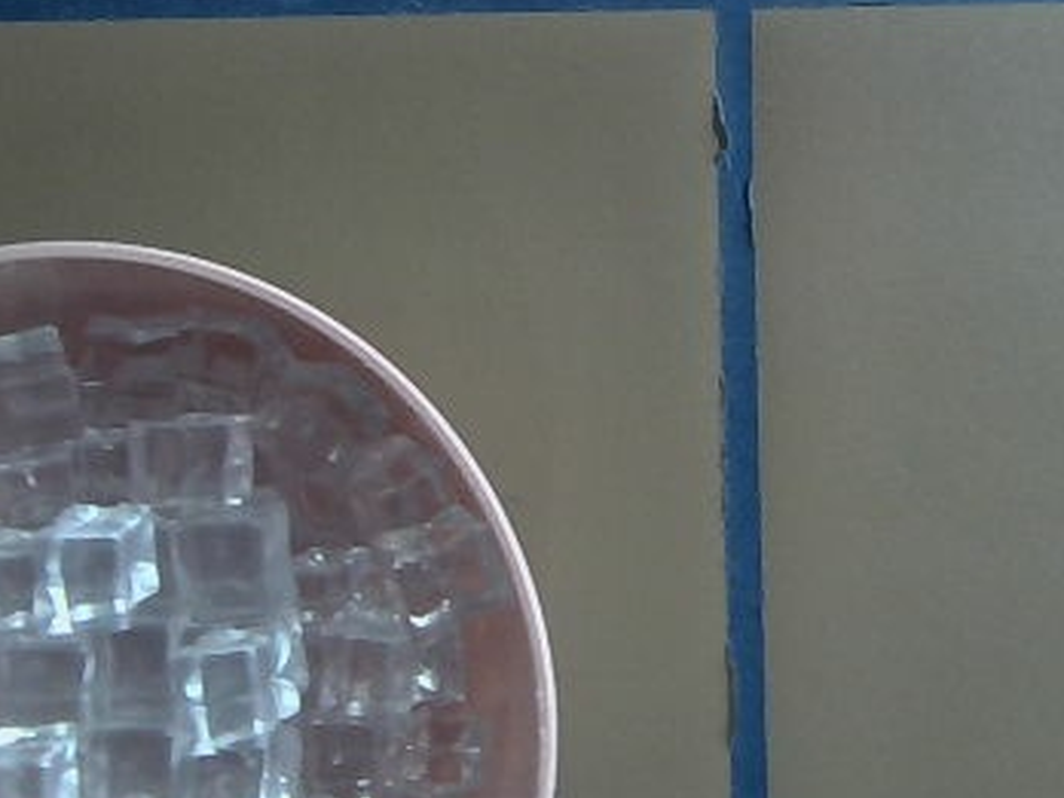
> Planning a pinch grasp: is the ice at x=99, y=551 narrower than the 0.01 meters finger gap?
no
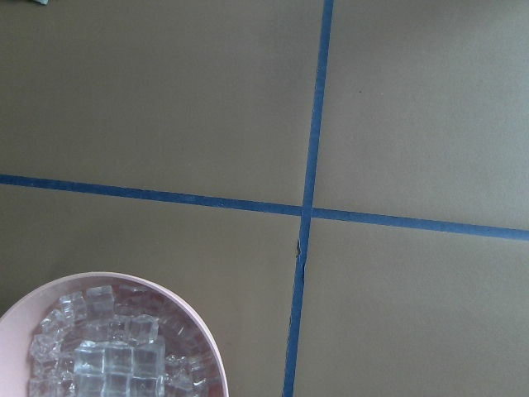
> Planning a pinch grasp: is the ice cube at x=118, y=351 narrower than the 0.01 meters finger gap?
no
